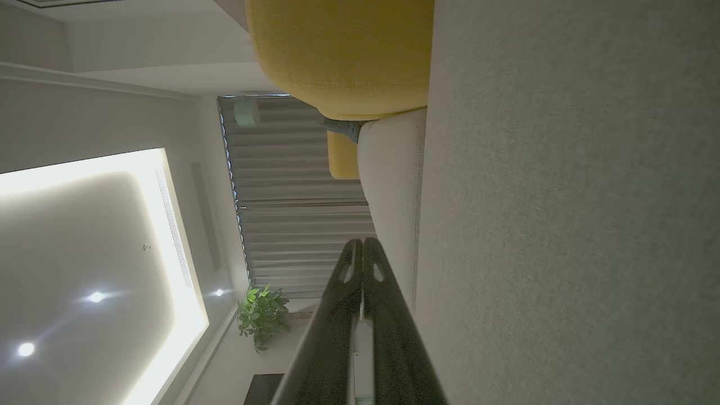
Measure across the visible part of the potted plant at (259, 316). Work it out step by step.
Actual size: about 71.9 cm
Edge pixels: (239, 333), (282, 297)
Size in pixels = sqrt((282 - 239)^2 + (333 - 297)^2) = 56 px
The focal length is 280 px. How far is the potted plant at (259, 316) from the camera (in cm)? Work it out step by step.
Distance from the camera = focal length * actual size / size in pixels = 280 * 71.9 / 56 = 359.5 cm
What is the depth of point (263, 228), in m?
4.143
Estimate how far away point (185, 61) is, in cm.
165.2
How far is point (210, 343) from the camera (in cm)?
363.3
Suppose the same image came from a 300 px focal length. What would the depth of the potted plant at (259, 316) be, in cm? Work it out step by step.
Distance from the camera = focal length * actual size / size in pixels = 300 * 71.9 / 56 = 385.2 cm
